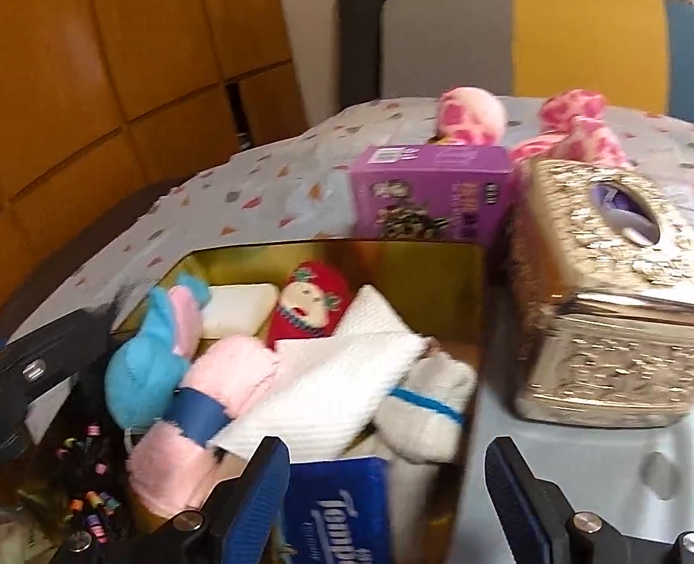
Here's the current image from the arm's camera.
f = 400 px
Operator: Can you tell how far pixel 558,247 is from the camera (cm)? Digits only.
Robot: 17.1
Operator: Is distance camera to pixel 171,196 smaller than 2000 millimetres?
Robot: Yep
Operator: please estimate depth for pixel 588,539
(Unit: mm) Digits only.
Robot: 56
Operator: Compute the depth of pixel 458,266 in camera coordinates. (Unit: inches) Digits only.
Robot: 11.3
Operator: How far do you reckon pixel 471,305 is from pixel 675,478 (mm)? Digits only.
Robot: 195
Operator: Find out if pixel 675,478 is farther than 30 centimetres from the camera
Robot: Nope
